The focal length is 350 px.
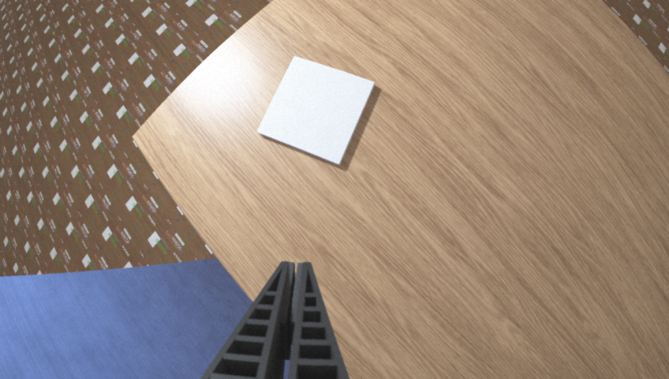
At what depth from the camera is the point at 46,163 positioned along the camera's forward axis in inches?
56.11

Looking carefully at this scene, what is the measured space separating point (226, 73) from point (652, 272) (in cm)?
58.9

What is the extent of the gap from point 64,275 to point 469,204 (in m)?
0.660

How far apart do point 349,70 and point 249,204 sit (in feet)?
0.602

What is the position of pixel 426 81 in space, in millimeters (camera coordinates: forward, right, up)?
(359, 101, 118)

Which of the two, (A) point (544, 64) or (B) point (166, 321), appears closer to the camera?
(A) point (544, 64)

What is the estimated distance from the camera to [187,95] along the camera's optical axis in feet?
1.292

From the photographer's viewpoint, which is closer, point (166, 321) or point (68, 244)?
point (166, 321)

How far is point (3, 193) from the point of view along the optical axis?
57.75 inches

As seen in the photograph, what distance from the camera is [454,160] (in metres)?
0.344

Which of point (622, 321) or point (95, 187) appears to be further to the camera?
point (95, 187)

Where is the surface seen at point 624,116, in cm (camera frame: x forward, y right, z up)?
(32.2, 36.5, 9.2)

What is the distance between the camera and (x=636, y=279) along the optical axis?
0.971ft

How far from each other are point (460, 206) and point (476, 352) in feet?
0.512

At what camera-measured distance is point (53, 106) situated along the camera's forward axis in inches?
57.96

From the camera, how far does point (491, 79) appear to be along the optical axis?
0.350 metres

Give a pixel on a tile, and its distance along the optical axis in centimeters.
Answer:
(316,109), 36.1 centimeters

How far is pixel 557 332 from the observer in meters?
0.304
